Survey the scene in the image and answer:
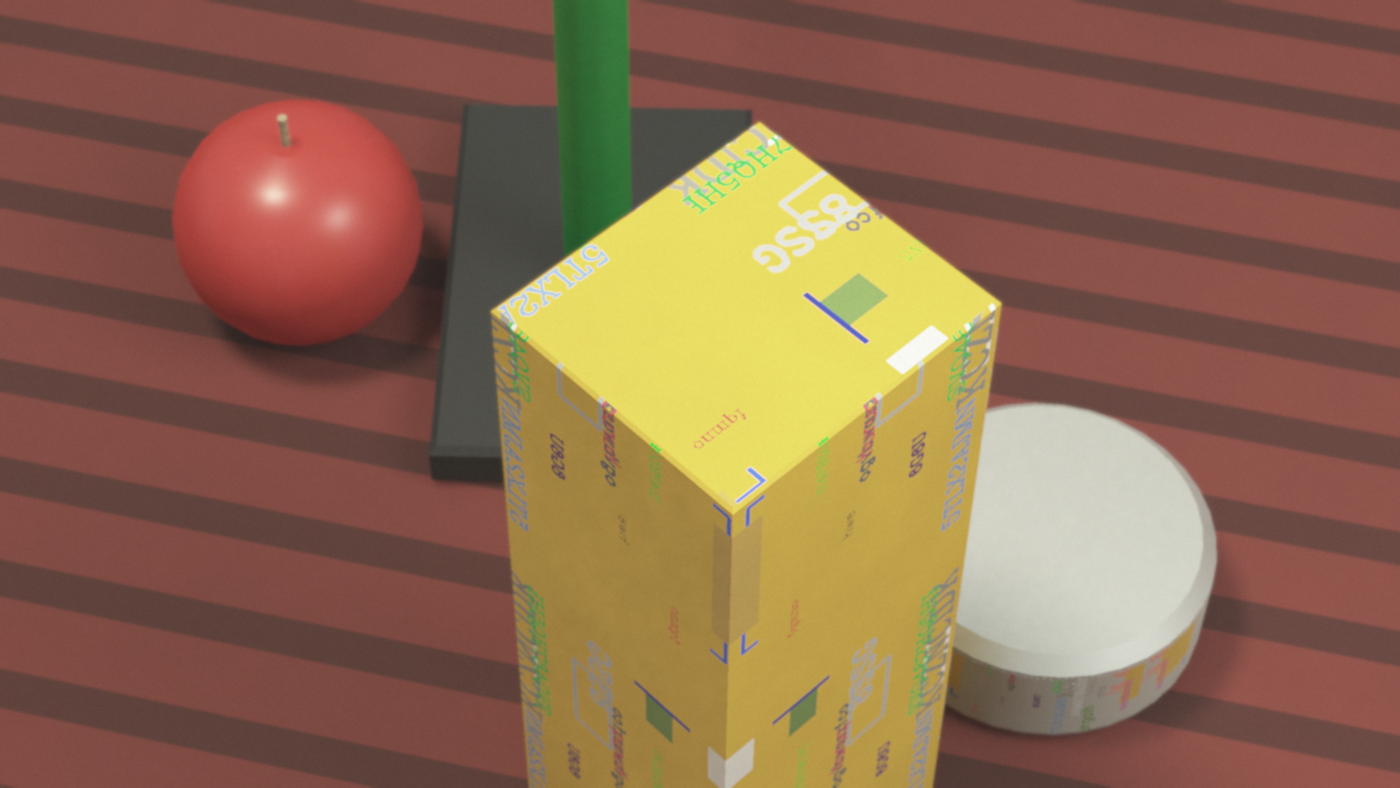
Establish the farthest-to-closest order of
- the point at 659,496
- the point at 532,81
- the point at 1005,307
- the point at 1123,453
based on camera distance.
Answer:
the point at 532,81, the point at 1005,307, the point at 1123,453, the point at 659,496

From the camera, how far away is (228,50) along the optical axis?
2.822 feet

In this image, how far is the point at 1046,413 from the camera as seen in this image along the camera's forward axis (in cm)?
73.2

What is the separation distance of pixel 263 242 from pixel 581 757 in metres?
0.180

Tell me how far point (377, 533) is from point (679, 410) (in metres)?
0.239

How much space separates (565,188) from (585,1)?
7.4 cm

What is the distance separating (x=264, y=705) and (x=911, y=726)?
0.172 m

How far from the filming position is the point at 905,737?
65.4cm

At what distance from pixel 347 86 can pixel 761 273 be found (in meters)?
0.333

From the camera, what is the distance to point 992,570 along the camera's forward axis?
0.701 m

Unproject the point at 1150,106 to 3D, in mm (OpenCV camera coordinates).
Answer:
(136, -87, 849)

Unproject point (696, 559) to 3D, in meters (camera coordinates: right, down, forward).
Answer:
(-0.001, 0.032, 0.536)

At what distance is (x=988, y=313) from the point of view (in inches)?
21.38

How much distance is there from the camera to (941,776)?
0.705 m

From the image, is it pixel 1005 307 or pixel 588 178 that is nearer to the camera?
pixel 588 178

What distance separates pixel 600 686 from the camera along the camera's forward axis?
61.1cm

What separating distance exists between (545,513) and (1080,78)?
0.336 m

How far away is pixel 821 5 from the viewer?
2.869 ft

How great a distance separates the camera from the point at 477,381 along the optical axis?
762 mm

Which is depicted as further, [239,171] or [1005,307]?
[1005,307]

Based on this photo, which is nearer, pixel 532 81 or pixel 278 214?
pixel 278 214

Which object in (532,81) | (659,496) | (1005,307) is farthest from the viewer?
(532,81)

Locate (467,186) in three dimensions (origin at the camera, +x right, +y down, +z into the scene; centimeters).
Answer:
(-6.7, -6.0, 80.6)
